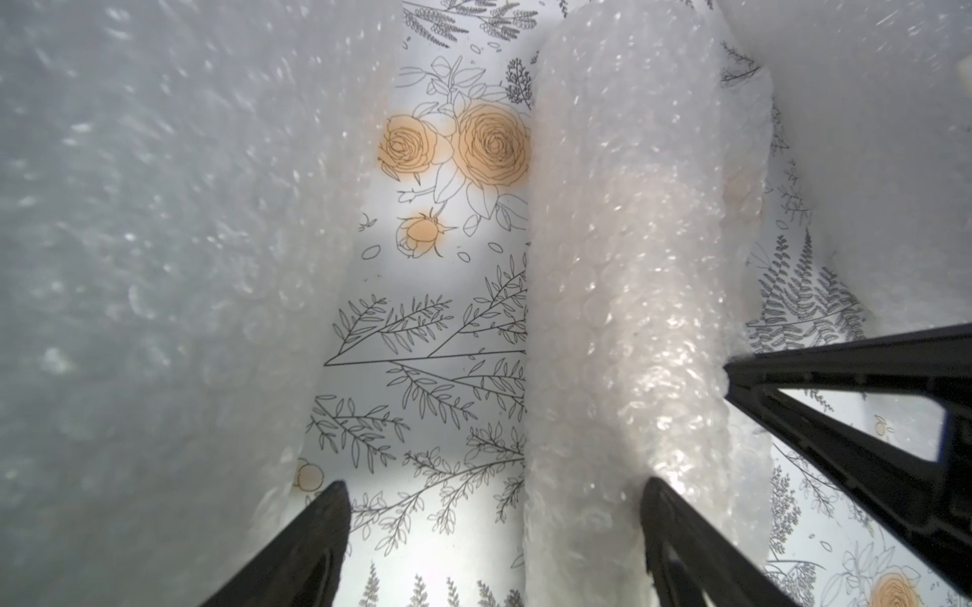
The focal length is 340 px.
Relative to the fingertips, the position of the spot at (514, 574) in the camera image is lower.
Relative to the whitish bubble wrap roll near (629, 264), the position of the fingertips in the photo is lower.
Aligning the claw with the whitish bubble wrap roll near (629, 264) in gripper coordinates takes 0.045 metres right and 0.048 metres up.
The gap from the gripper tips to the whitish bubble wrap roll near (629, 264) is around 0.078 metres.
